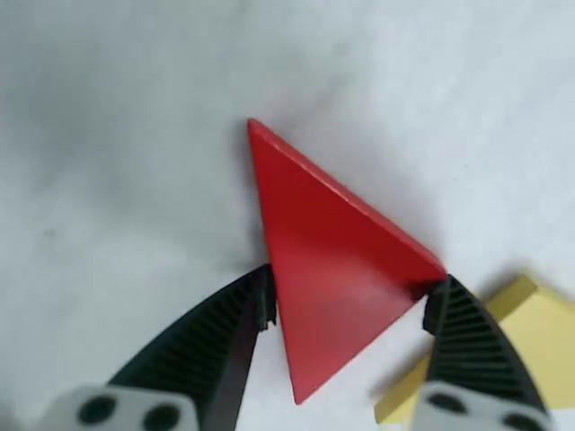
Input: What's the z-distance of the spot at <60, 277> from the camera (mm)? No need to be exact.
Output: 123 mm
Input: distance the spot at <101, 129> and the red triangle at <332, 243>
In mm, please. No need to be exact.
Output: 66 mm
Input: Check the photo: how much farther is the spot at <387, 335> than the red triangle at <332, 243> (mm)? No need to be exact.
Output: 25 mm
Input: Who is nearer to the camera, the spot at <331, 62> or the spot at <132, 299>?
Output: the spot at <331, 62>
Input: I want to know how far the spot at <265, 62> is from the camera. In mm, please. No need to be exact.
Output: 92 mm
